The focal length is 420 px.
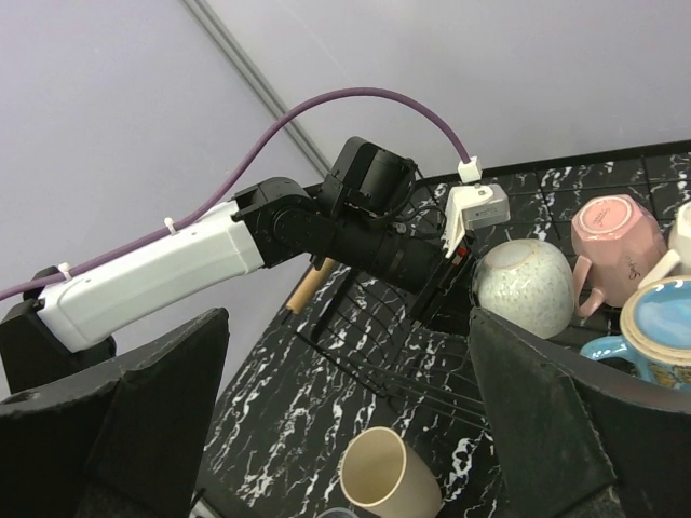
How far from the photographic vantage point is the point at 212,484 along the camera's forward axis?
69.9 centimetres

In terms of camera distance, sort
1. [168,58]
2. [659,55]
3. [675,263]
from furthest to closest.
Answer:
[168,58] > [659,55] > [675,263]

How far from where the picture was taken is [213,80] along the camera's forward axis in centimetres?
87.6

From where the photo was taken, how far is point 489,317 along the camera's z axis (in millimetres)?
129

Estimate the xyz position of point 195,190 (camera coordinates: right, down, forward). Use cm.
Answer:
(-31.4, -14.9, 85.9)

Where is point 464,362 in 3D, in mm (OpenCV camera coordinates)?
(155, 133, 569)

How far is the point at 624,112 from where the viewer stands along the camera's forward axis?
608 mm

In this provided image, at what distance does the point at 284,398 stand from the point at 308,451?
0.420 feet

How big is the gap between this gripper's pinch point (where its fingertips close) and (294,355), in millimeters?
680

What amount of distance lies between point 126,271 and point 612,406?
0.360m

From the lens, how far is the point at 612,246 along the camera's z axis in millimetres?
408

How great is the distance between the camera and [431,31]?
0.654 m

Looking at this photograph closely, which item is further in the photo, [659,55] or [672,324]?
[659,55]

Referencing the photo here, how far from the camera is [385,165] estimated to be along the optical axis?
38.7 cm

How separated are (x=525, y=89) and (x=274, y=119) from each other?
554mm

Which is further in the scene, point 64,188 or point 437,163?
point 437,163

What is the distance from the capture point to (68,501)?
0.069m

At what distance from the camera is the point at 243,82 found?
0.920m

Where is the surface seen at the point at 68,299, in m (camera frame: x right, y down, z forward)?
(-0.226, 0.029, 0.336)

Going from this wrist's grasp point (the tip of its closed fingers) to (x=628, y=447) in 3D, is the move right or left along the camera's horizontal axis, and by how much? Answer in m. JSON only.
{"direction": "right", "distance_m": 0.044}

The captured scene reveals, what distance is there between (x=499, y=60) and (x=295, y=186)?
1.480 feet

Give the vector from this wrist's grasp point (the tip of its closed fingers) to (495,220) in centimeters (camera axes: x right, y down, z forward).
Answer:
(13.1, -5.8, 22.8)

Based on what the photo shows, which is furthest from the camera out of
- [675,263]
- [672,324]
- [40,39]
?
[40,39]

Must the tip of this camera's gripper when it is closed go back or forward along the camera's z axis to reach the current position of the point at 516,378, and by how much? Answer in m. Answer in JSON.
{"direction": "back", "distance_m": 0.044}

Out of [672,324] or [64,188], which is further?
[64,188]

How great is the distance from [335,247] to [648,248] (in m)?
0.304

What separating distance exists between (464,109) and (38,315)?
0.683m
